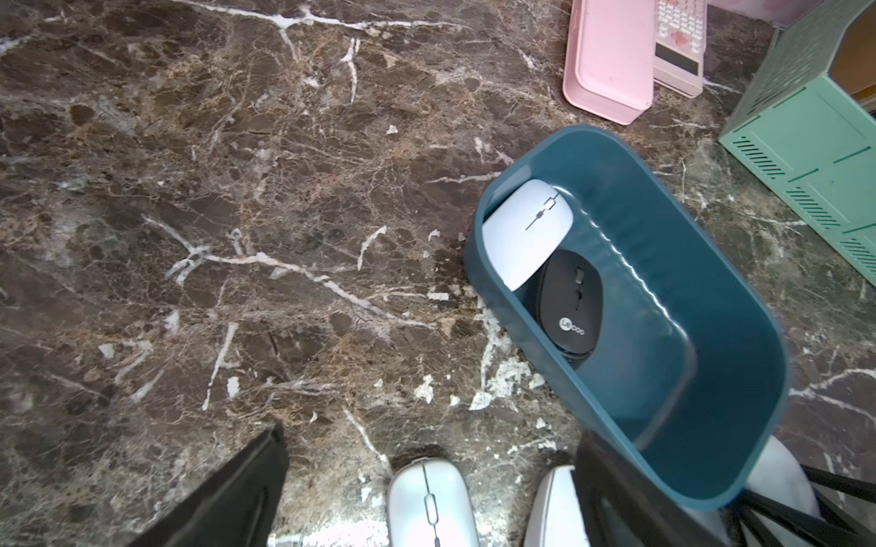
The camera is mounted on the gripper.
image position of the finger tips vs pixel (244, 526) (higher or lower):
higher
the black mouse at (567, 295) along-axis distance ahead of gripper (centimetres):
15.0
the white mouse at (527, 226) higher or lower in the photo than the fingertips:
higher
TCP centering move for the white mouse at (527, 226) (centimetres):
right 8.2 and up 0.6
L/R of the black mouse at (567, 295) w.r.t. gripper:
right
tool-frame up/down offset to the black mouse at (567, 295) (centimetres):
down 3.8
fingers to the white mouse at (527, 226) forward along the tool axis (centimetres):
17.9
